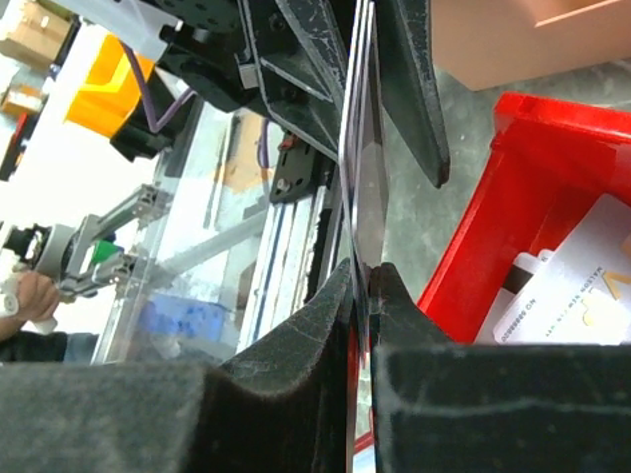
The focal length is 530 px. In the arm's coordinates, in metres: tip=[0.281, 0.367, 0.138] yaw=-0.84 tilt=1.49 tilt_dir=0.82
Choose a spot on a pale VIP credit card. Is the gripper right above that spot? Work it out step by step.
Pale VIP credit card: pixel (580, 298)
Spot straight below the gripper: (587, 351)
Gap right in the image: about 0.003 m
Gap up in the image: about 0.021 m
Image right, in the arm's axes = (cos(yaw), sin(yaw)) = (cos(-0.84), sin(-0.84)) = (0.667, -0.745)
Image up, in the arm's axes = (-sin(yaw), cos(yaw)) = (0.745, 0.667)
Move = gap right * image right + gap up * image up = 0.003 * (0.667, -0.745) + 0.021 * (0.745, 0.667) = (0.018, 0.012) m
Goal = tip + move = (0.281, 0.367) + (0.018, 0.012) = (0.299, 0.379) m
Distance to move = sqrt(0.018^2 + 0.012^2) = 0.022 m
Lined up (within 0.02 m)? 0.022 >= 0.02, so no
